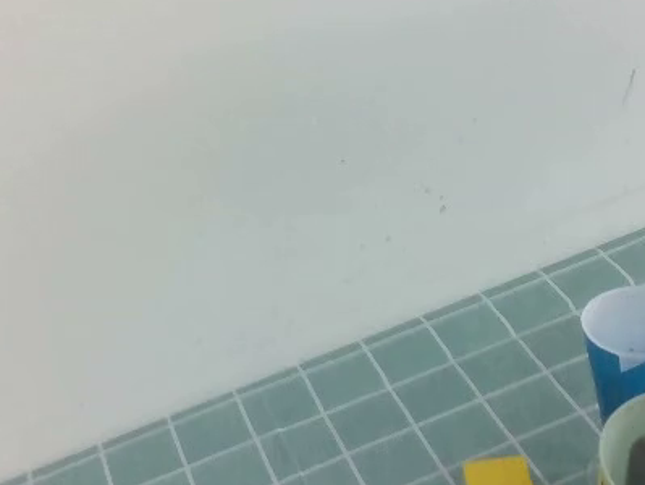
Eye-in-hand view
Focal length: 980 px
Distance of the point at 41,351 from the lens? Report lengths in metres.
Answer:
0.630 metres
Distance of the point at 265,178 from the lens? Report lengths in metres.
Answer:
0.625 metres
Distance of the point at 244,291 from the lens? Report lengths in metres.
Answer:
0.666 metres
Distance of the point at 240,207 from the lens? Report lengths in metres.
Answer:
0.629 metres
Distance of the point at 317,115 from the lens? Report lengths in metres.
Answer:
0.615 metres
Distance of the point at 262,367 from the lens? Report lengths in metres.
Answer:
0.707 metres
